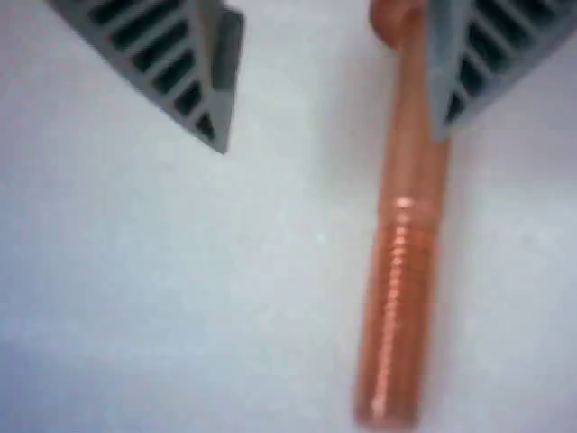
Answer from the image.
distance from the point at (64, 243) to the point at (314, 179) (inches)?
3.5
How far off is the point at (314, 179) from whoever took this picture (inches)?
5.5
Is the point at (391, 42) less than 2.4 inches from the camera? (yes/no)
no
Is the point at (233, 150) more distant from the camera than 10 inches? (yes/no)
no
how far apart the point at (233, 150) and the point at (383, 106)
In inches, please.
2.0
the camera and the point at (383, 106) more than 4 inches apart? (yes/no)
yes
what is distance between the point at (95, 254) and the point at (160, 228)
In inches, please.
1.0
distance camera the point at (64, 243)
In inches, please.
5.7
